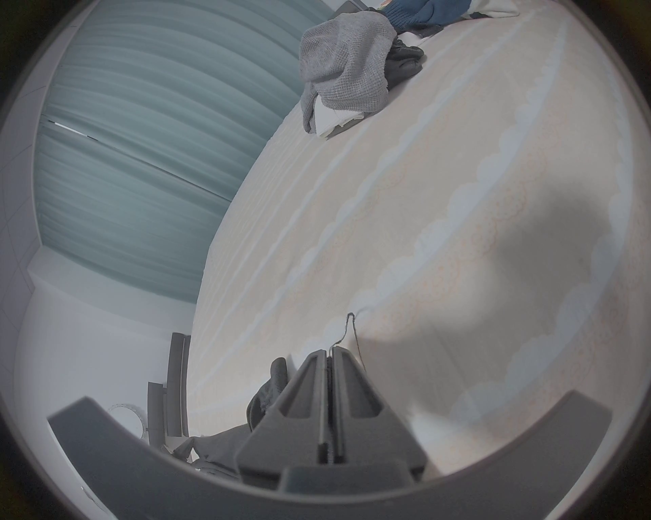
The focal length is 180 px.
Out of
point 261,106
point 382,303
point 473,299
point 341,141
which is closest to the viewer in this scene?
point 473,299

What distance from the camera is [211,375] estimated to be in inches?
12.64

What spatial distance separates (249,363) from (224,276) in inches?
12.94

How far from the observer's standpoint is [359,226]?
0.438 feet

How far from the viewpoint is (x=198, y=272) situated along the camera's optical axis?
1.78m

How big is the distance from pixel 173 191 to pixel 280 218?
1549mm

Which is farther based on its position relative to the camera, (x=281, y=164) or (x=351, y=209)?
(x=281, y=164)

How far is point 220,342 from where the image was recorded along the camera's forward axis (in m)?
0.32

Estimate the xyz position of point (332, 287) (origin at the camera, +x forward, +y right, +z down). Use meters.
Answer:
(0.135, 0.005, 0.021)

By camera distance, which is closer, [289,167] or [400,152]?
[400,152]

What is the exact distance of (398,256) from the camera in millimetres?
102

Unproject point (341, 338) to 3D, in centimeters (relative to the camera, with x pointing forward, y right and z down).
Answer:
(11.2, 1.1, 5.2)

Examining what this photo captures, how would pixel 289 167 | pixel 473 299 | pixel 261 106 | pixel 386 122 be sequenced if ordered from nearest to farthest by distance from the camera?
1. pixel 473 299
2. pixel 386 122
3. pixel 289 167
4. pixel 261 106

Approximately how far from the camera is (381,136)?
0.15 metres

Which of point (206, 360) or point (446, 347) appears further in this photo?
point (206, 360)

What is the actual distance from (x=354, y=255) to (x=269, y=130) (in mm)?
1376

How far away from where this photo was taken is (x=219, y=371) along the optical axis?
0.924ft

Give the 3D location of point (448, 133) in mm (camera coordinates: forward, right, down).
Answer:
(95, 91, -94)

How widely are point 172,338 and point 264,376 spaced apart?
2.41 meters

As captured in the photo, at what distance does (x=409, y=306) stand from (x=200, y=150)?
156.6 cm

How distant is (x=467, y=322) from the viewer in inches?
2.53

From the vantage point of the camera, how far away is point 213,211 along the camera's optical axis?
1.34 m

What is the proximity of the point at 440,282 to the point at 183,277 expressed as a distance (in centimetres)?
245.0
